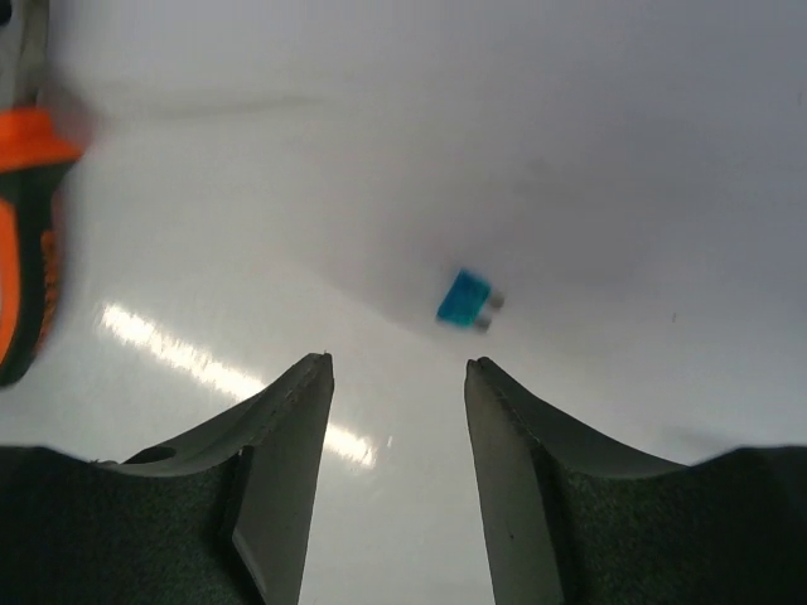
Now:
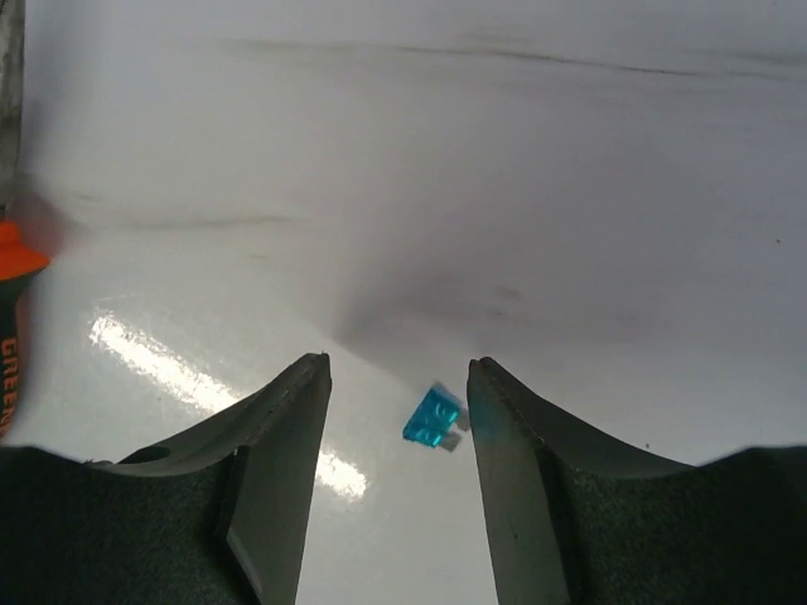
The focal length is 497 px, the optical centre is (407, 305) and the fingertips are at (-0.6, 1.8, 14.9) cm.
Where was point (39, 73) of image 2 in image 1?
out of view
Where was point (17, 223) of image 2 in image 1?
[47, 111]
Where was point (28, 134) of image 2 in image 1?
[56, 20]
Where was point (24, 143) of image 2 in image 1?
[52, 31]
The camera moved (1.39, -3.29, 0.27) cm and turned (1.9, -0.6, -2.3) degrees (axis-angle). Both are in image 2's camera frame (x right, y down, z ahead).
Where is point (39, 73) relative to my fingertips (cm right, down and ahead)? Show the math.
Same point in image 1: out of view, so can't triangulate
Depth by eye ≈ 13.7 cm
Right of the camera ≈ -10.3 cm
Down from the camera ≈ -6.5 cm
From the fingertips = (right, down, depth) - fingertips = (-10.3, -6.5, 13.7) - (-0.6, 1.8, 14.9) = (-9.7, -8.3, -1.2) cm
Between the fingers? no
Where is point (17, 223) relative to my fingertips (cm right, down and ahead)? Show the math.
Same point in image 1: (47, 111)
Lens distortion: small
Corrected for the turn = (47, 111) rotated by (-1.9, 0.6, 2.3) degrees = (67, 117)
Disparity in y = 117 - 223 = -106 px
Pixels from centre = 117 - 305 = -188 px
Depth = (focal length · move down - pixels from centre · move ahead) / disparity = (497 · (-3.29) - (-188) · 0.27) / (-106) = (-1635.13 - (-50.76)) / (-106) = -1584.37 / (-106) = 14.9 cm
Right of the camera = (x - centre x) · depth / focal length = (17 - 407) · 14.9 / 497 = -11.7 cm
Down from the camera = (y - centre y) · depth / focal length = (223 - 305) · 14.9 / 497 = -2.5 cm
From the fingertips = (right, down, depth) - fingertips = (-11.7, -2.5, 14.9) - (-0.6, 1.8, 14.9) = (-11.1, -4.3, 0.0) cm
Between the fingers? no
